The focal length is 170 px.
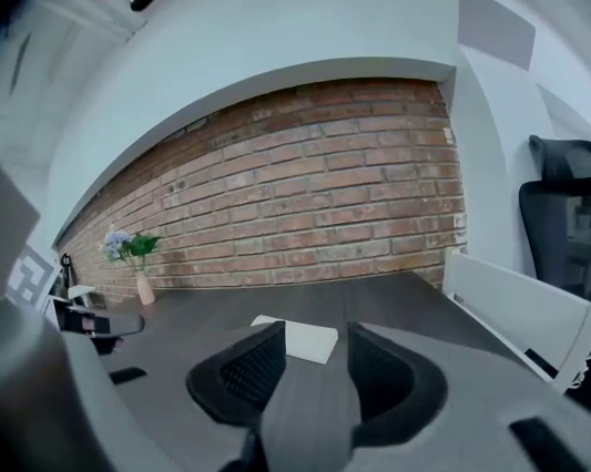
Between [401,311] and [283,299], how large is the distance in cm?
30.6

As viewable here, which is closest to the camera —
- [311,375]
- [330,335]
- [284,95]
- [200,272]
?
[311,375]

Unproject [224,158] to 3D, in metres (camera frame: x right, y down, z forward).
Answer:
(-0.264, -0.282, 0.575)

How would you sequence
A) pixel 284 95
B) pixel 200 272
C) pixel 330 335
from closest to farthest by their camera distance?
pixel 330 335 < pixel 284 95 < pixel 200 272

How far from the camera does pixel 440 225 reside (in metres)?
0.433

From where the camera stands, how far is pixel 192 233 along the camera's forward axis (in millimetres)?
639

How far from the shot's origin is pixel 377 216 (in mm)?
481

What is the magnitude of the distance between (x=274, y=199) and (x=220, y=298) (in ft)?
1.243

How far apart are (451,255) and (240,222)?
2.114 ft

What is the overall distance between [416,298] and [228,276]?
61.3 cm

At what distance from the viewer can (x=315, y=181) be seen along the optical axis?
20.22 inches

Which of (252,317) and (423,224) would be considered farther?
(423,224)

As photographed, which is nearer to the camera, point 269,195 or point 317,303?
point 317,303

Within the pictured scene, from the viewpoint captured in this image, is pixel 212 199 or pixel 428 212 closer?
pixel 428 212

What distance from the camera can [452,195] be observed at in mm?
412

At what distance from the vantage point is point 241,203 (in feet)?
1.890

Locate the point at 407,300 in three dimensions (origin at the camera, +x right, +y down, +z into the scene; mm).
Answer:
(249, 146, 311)

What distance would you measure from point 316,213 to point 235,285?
1.327 ft

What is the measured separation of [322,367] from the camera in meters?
0.200

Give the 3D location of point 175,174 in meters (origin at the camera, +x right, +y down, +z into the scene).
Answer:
(-0.518, -0.264, 0.634)

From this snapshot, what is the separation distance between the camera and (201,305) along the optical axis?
1.600 ft

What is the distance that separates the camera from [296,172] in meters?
0.524

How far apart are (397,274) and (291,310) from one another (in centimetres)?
35.1
